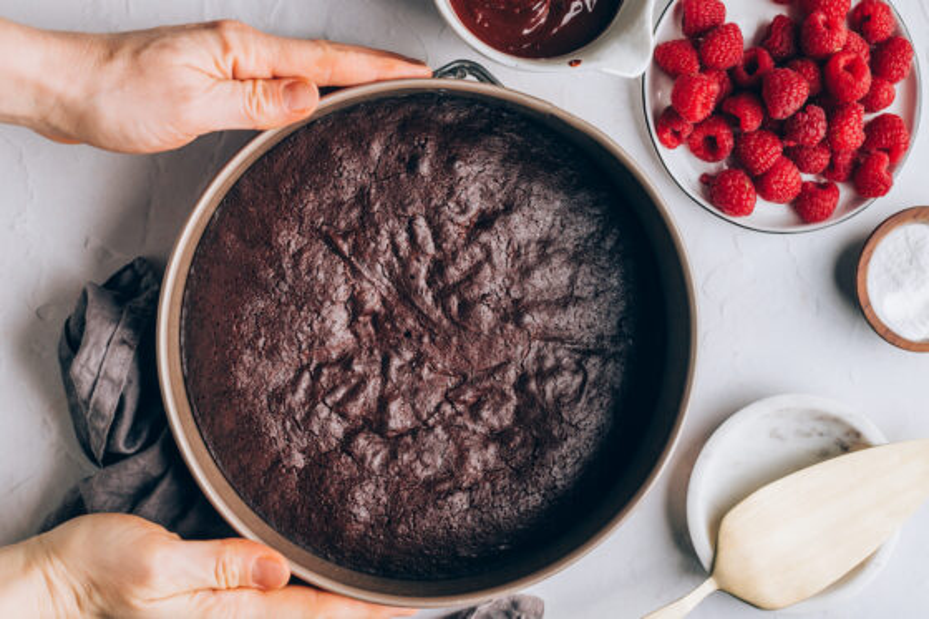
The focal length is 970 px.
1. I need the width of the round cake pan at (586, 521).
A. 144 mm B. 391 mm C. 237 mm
C
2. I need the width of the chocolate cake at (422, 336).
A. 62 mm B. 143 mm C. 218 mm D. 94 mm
C
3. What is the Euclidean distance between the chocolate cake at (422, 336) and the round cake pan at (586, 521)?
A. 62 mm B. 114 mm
B
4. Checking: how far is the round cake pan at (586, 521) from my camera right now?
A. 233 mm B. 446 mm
B
